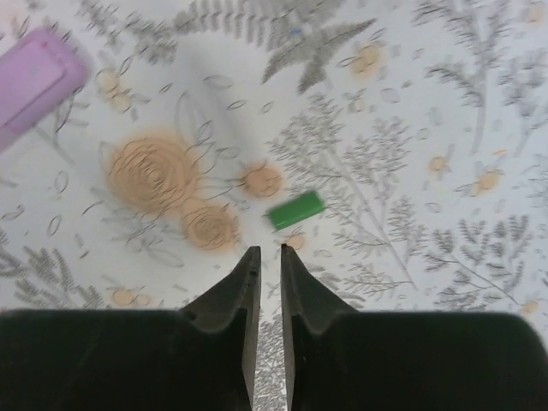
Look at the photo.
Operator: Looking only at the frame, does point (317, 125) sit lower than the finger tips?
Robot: no
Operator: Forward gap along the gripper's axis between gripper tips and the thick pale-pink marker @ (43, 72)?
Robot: 1.6 inches
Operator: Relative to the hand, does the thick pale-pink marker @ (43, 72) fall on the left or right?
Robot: left
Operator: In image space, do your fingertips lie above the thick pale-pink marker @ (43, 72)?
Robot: no
